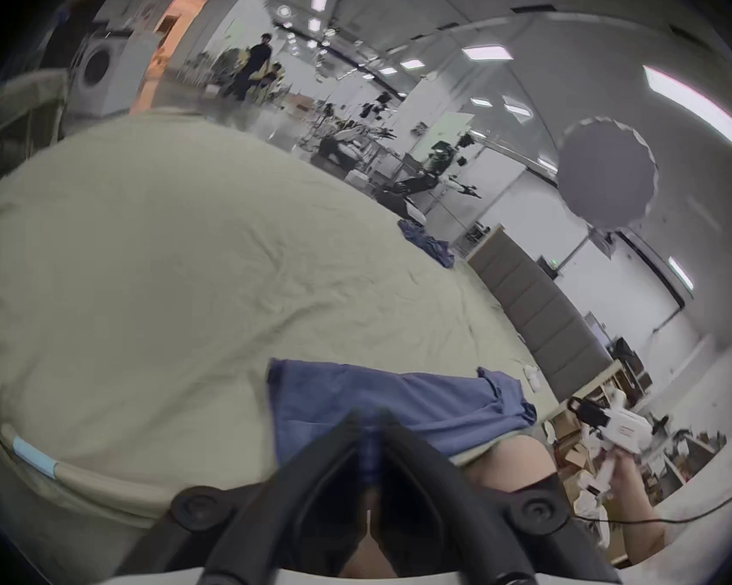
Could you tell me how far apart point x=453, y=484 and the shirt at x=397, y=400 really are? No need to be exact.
~26 centimeters
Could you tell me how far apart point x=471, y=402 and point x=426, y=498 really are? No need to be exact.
~37 centimeters
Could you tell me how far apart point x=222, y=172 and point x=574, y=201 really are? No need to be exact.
~206 centimeters
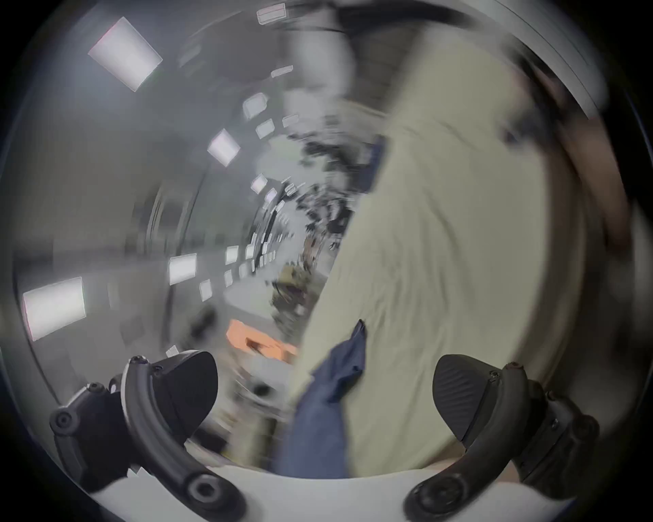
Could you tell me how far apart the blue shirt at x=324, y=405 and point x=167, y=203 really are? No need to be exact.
~388 centimeters
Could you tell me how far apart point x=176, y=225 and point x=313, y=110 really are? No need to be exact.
~341 centimeters
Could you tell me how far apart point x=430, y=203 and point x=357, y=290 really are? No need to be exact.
~37 centimeters
